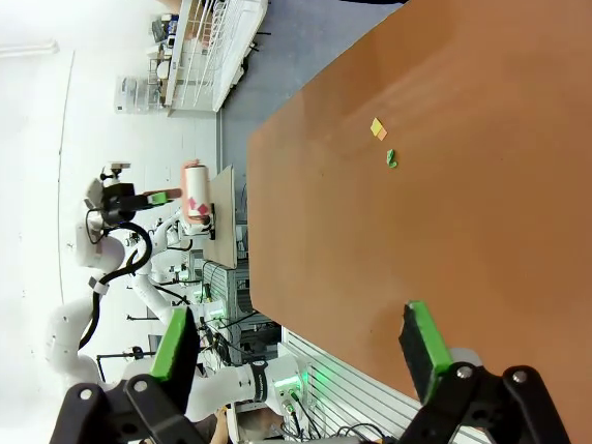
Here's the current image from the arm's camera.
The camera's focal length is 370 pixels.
The point at column 255, row 271 vs the point at column 536, row 387: is the first one nearer the camera? Reply YES or NO. NO
What's the distance from my viewpoint to the point at column 439, row 50 in centimetres? A rough figure will do. 44 cm
Now find how far the point at column 505, row 361 is from the point at column 255, row 271. Use centimetres. A rough figure will do. 93 cm
What depth would a depth sensor at the camera report for the point at column 226, row 279 in centimetres? A rough figure will do. 229 cm
For the log: distance between the point at column 536, row 387 and the point at column 439, row 50 in centimetres? A rough figure will do. 46 cm
Measure the straight-line distance from the point at column 226, row 279 to the point at column 116, row 214. Use centimetres. A rough figure will do. 154 cm
Between the point at column 505, row 361 and the point at column 116, row 214, how much farther out is the latter in centimetres? A rough figure will do. 45 cm
If I'm looking through this camera, how far away is the point at column 527, row 140 in centimetres? A rough figure will do. 33 cm
